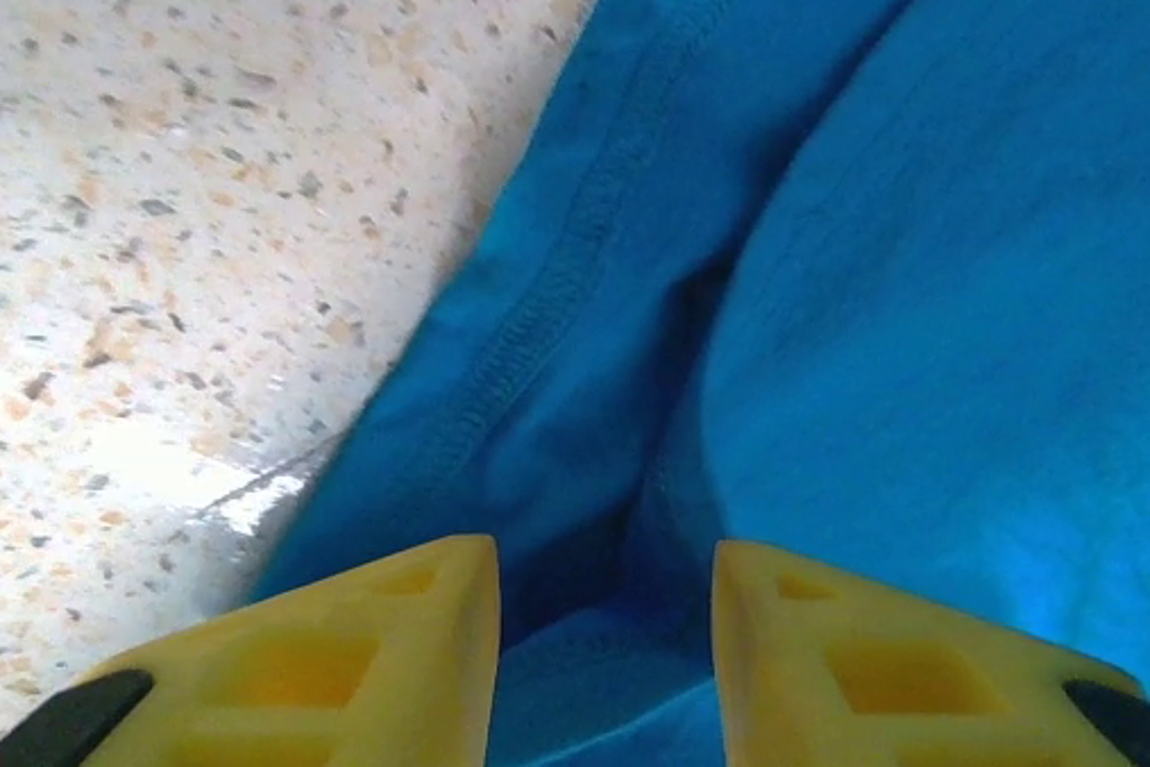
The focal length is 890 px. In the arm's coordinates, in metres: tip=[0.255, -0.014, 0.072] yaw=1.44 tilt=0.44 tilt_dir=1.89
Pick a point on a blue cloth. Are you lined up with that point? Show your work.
Blue cloth: at (897, 253)
Going straight down, the gripper lands at: (465, 377)
Gap right in the image ~ 0.085 m
Gap up in the image ~ 0.012 m
Image right, in the arm's axes = (cos(yaw), sin(yaw)) = (cos(1.44), sin(1.44)) = (0.130, 0.991)
Image up, in the arm's axes = (-sin(yaw), cos(yaw)) = (-0.991, 0.130)
Move = gap right * image right + gap up * image up = 0.085 * (0.130, 0.991) + 0.012 * (-0.991, 0.130) = (-0.001, 0.086) m
New position = tip + move = (0.255, -0.014) + (-0.001, 0.086) = (0.254, 0.072) m
Length of the move = sqrt((-0.001)**2 + 0.086**2) = 0.086 m
Lined up (within 0.02 m)? 0.086 >= 0.02, so no
